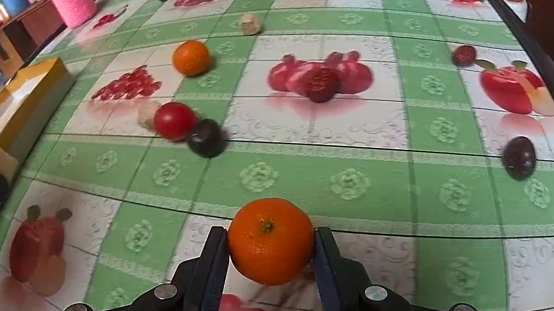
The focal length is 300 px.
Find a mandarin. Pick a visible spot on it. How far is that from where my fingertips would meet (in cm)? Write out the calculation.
Where the fingertips would meet: pixel (269, 240), depth ≈ 12.9 cm
Mandarin: pixel (271, 241), depth ≈ 10.7 cm
Forward = object depth − fingertip depth = 10.7 − 12.9 = -2.2 cm
Right of the fingertips ≈ 0.1 cm
Down from the fingertips ≈ -0.6 cm
Total distance = √(forward² + right² + down²) = √((-2.2)² + 0.1² + (-0.6)²) = 2.3 cm
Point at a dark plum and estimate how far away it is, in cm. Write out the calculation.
Location: (206, 138)
Edges: (196, 154), (220, 124)
Span in the image = √((220 − 196)² + (154 − 124)²) = 38 px
Real span ≈ 2.6 cm
Distance = focal length × real span ÷ span in the image = 300 × 2.6 ÷ 38 = 20.5 cm
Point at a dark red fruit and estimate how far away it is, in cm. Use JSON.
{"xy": [322, 85], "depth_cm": 21.6}
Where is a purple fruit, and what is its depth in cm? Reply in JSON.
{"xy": [518, 156], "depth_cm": 14.2}
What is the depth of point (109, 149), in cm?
23.9
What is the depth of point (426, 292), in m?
0.13
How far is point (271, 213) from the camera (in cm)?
11.3
